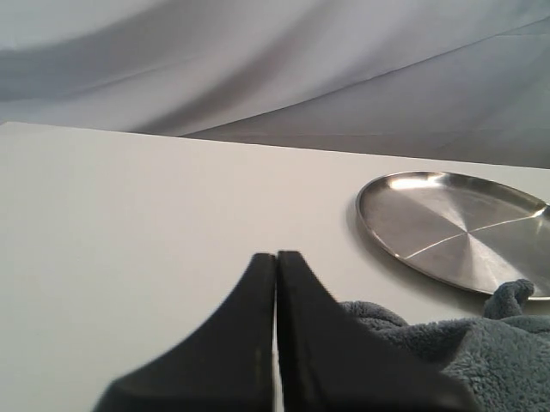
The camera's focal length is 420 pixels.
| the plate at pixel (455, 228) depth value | 498 mm. |
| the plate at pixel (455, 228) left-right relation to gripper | Right. |
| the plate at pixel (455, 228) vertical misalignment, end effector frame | Down by 149 mm. |
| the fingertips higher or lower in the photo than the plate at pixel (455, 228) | Lower. |
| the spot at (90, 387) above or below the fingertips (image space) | Below. |
